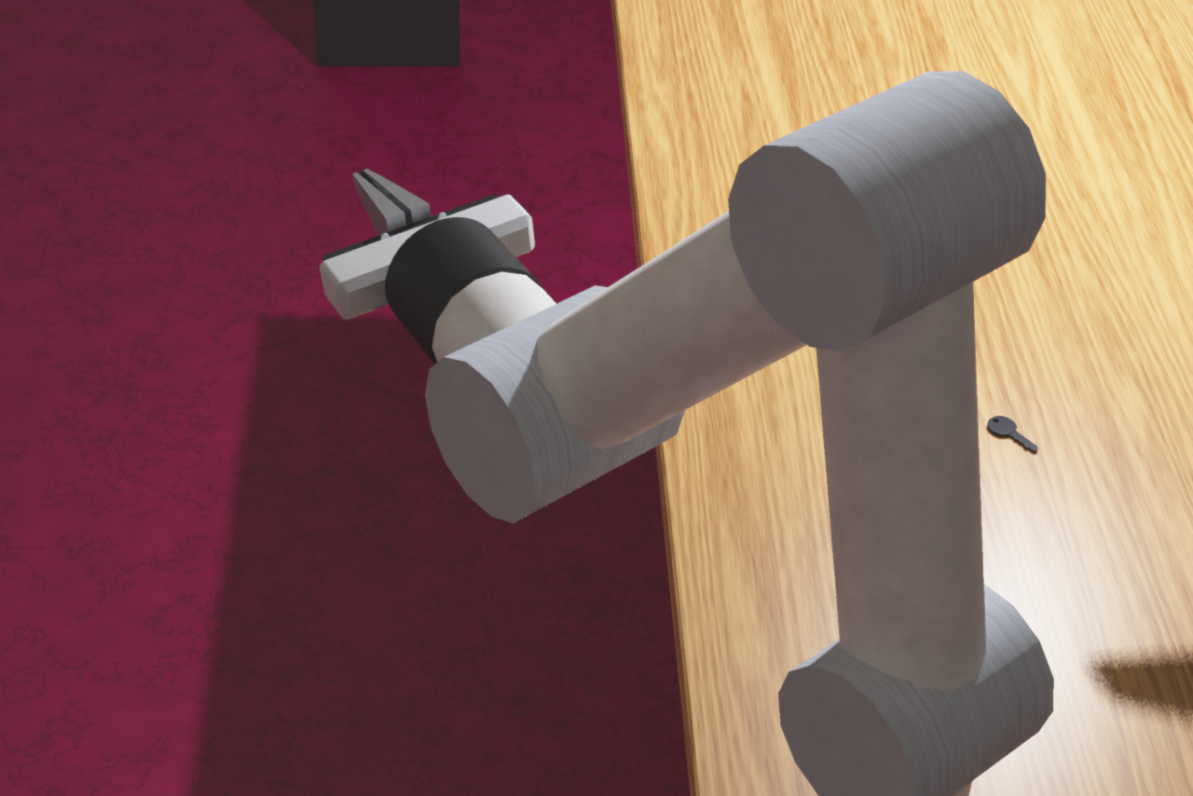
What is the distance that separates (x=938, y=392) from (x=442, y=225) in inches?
12.73

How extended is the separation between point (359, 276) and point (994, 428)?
0.52 meters

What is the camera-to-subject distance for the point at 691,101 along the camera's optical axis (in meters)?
1.65

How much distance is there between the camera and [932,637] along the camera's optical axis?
2.708 ft

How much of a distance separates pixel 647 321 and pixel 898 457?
4.88 inches

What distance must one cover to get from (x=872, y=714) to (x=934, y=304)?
0.622 feet

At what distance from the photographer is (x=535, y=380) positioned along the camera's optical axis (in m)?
0.88

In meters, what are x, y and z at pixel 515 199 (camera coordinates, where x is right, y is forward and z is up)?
(-0.117, 2.819, 0.290)

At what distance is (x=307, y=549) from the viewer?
7.365 ft

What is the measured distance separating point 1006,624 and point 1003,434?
470mm

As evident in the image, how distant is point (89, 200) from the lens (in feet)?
9.12

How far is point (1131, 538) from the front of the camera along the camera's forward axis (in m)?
1.25

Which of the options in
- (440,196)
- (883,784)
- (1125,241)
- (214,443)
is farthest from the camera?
(440,196)

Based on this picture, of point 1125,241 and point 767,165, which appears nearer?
point 767,165

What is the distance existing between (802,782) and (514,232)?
348 millimetres

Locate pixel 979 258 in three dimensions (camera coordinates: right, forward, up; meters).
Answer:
(0.148, 0.747, 0.054)

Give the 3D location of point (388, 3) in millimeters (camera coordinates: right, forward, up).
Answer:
(-326, 3025, 617)

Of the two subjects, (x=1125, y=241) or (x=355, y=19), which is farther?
(x=355, y=19)

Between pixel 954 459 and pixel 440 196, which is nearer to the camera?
pixel 954 459

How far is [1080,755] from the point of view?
3.636 feet

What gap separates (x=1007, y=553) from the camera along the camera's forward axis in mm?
1235

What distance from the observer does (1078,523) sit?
1259 mm

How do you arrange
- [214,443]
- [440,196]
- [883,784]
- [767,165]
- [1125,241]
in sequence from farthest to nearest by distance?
1. [440,196]
2. [214,443]
3. [1125,241]
4. [883,784]
5. [767,165]
